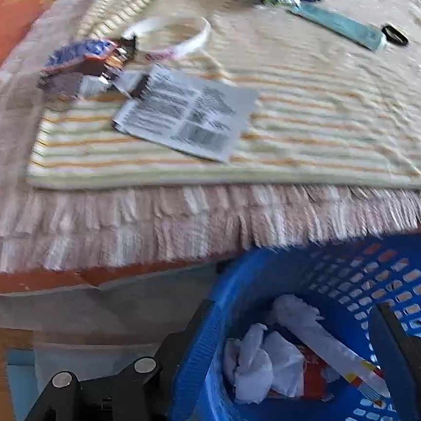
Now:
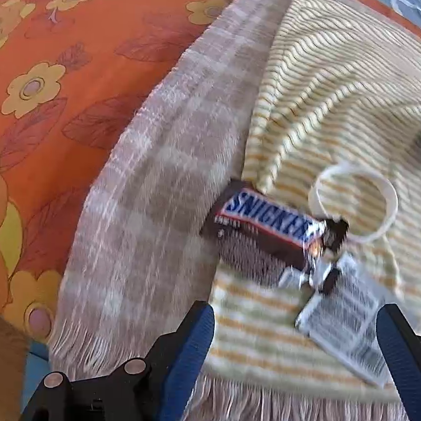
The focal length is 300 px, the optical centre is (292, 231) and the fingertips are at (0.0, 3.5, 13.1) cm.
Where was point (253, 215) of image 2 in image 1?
[62, 60]
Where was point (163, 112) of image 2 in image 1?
[20, 56]
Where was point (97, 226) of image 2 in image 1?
out of view
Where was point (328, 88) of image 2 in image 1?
out of view
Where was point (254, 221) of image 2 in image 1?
[64, 64]
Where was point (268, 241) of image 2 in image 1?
[72, 68]
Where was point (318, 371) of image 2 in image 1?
[141, 159]
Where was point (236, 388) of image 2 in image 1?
[63, 198]
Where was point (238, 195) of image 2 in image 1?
[54, 56]
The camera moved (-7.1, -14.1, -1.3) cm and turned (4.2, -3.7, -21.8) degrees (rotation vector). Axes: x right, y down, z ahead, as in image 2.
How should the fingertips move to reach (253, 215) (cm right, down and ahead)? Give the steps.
Match in image 1: (62, 60)
Lens distortion: too large to triangulate
Depth by eye ≈ 15.7 cm
Right of the camera = (x - centre x) × depth / focal length = (253 - 292) × 15.7 / 300 = -2.0 cm
Down from the camera = (y - centre y) × depth / focal length = (215 - 231) × 15.7 / 300 = -0.8 cm
From the fingertips = (right, down, depth) - fingertips = (-2.0, -0.8, 15.7) - (0.0, 3.5, 13.1) = (-2.0, -4.3, 2.6) cm
Between the fingers? no
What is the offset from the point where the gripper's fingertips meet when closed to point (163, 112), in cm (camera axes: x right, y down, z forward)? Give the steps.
Match in image 1: (20, 56)
Lens distortion: too large to triangulate
Depth by eye ≈ 18.5 cm
Right of the camera ≈ -9.0 cm
Down from the camera ≈ -8.3 cm
From the fingertips = (right, down, depth) - fingertips = (-9.0, -8.3, 18.5) - (0.0, 3.5, 13.1) = (-9.0, -11.8, 5.4) cm
Between the fingers? no
